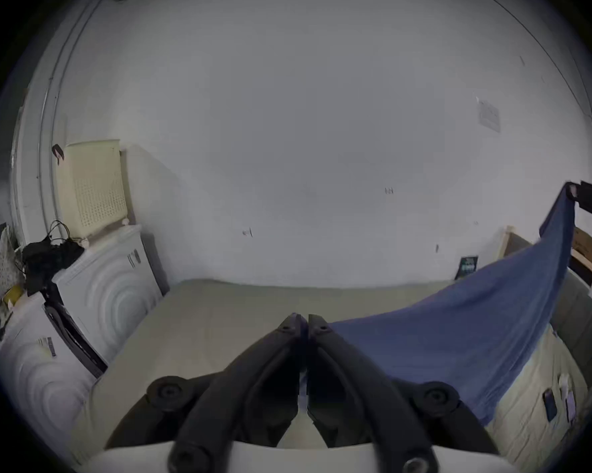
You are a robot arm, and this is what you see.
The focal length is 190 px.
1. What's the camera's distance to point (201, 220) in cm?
84.8 centimeters.
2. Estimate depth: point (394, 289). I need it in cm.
83.9 centimeters.
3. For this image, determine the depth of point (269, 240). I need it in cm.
86.0 centimeters.
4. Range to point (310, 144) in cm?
69.4 centimeters.
